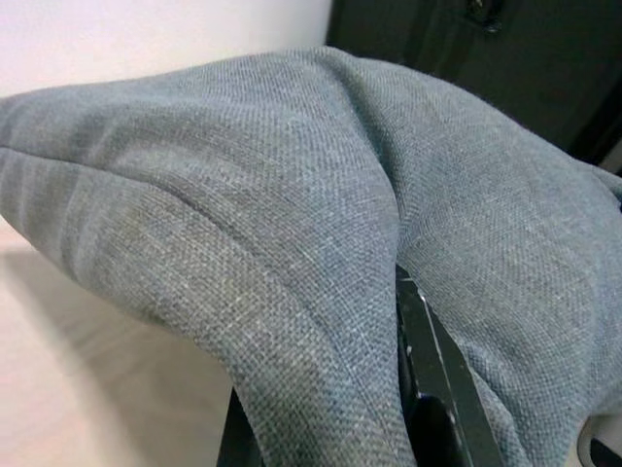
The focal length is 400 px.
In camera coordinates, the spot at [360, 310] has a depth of 6.4cm.
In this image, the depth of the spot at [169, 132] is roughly 8.9cm.
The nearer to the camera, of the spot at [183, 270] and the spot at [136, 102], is the spot at [183, 270].
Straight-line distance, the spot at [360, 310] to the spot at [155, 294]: 3.4cm.
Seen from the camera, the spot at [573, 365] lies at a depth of 8.4cm.
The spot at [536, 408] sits 7.8cm from the camera.
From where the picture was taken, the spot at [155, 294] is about 6.7cm away.
